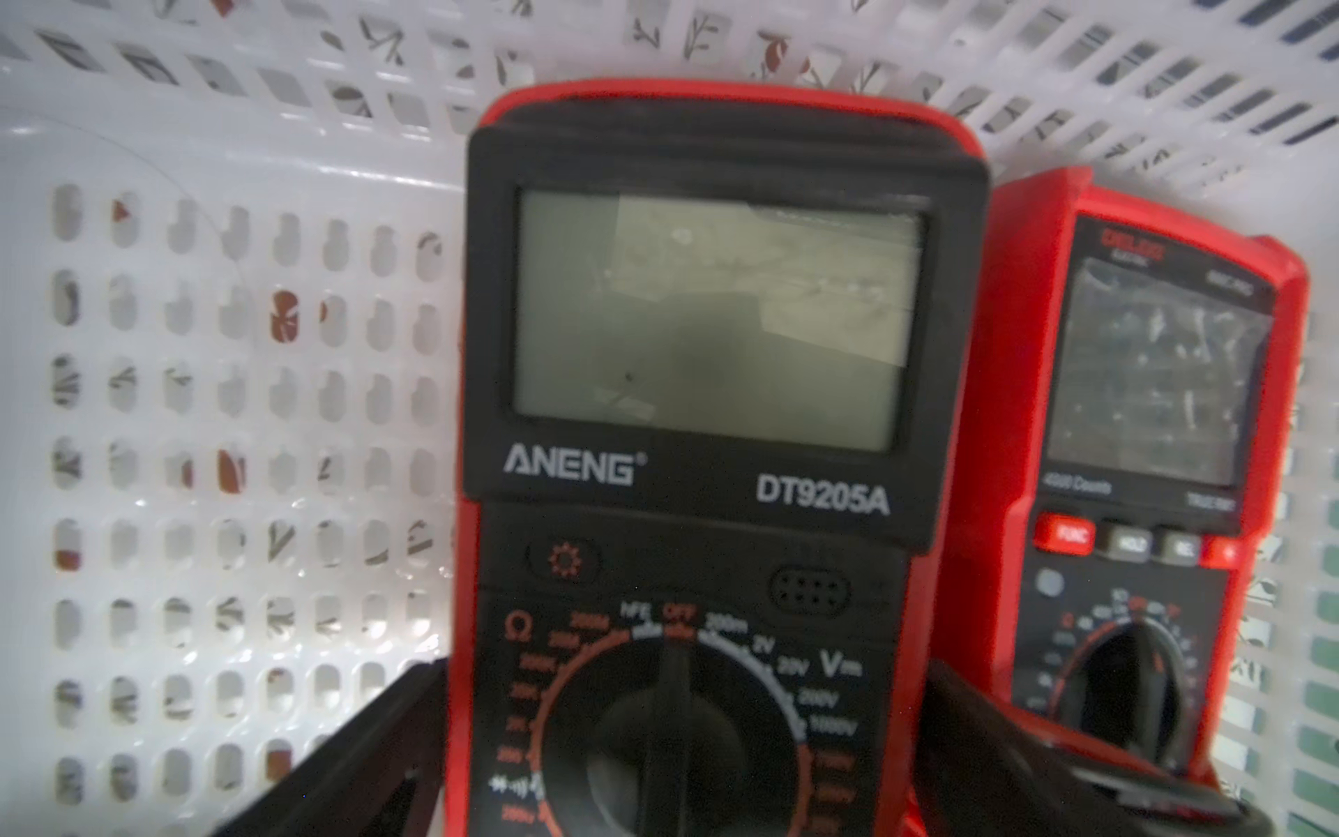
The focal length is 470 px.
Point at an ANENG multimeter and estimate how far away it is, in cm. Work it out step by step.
Position in the image: (722, 251)
Endpoints: (460, 455), (947, 473)
Apparent size = sqrt((947 - 460)^2 + (473 - 455)^2) = 487 px
True size ≈ 7.4 cm
Distance from the camera = focal length * true size / apparent size = 470 * 7.4 / 487 = 7.1 cm
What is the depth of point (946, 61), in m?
0.081
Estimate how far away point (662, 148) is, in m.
0.067
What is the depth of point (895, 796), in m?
0.076
